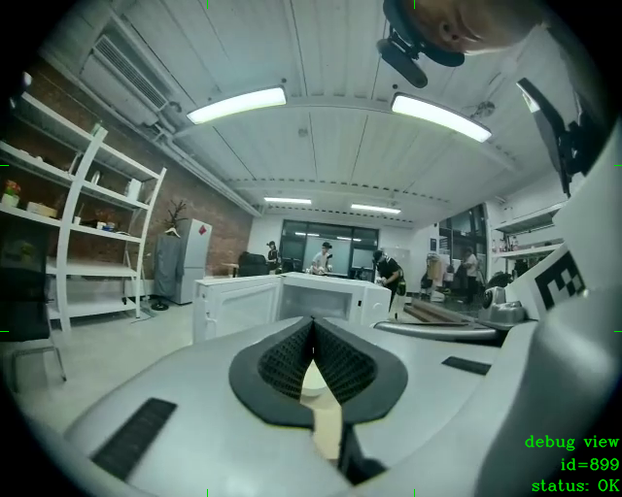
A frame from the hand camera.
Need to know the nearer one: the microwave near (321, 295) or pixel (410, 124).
the microwave near (321, 295)
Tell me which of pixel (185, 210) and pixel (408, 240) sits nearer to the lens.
pixel (185, 210)
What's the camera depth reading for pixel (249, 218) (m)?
4.97m
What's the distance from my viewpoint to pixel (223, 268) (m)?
3.85m
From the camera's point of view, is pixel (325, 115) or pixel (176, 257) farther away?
pixel (176, 257)
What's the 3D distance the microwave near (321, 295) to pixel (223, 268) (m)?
4.04m
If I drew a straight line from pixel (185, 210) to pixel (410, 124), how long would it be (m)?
4.07m
